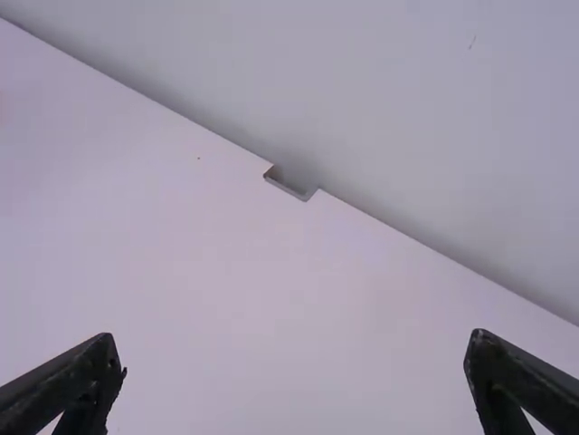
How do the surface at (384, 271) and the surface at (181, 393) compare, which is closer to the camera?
the surface at (181, 393)
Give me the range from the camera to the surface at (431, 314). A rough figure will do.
around 34 cm
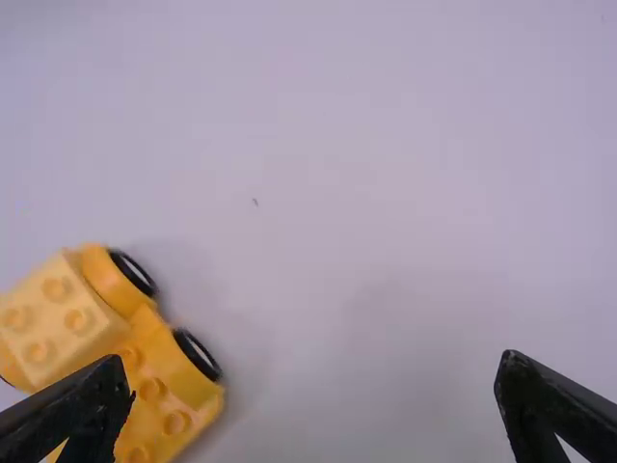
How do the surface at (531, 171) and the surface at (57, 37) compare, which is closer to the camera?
the surface at (531, 171)
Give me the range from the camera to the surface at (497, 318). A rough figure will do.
around 17 cm
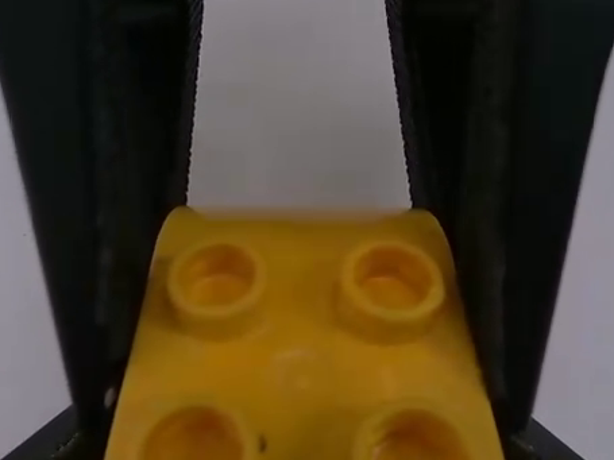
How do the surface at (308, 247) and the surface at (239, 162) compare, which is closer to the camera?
the surface at (308, 247)
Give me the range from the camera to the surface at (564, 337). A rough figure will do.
around 12 cm
